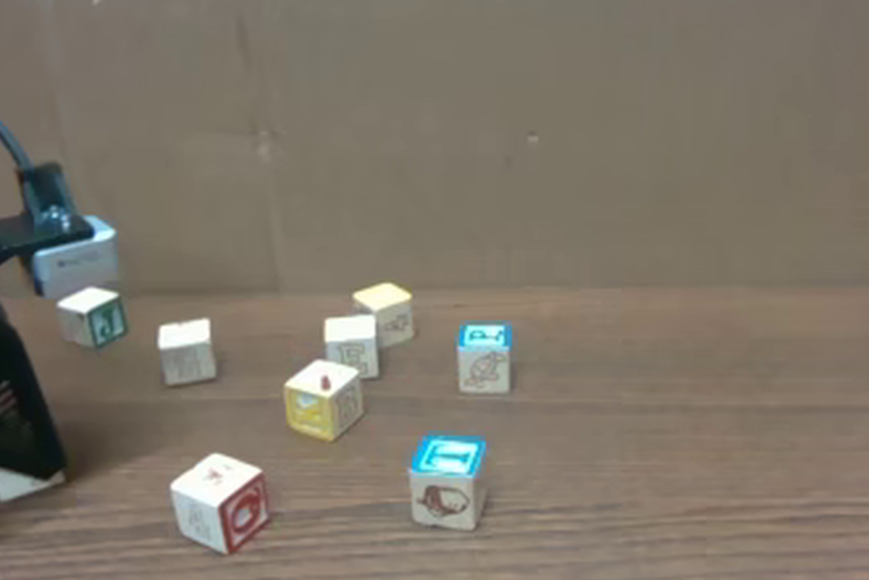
i wonder if the bee cube at (445,476) is wider than 6.4 centimeters
No
Grasp planning: width of the wooden cube at (219,492)? Answer in a sentence.
The real width of the wooden cube at (219,492) is roughly 4.7 centimeters.
Who's closer to the camera, the green-faced cube at (90,334) or the wooden cube at (219,492)? Answer in a sentence.
Weighing the green-faced cube at (90,334) against the wooden cube at (219,492) for camera distance, the nearer is the wooden cube.
